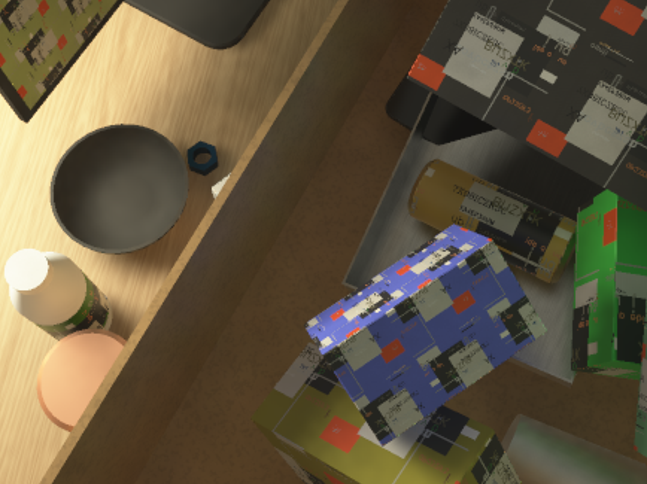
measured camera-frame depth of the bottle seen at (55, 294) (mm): 662
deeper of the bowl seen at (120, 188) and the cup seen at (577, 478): bowl
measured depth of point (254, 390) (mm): 766
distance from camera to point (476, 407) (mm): 762
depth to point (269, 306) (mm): 787
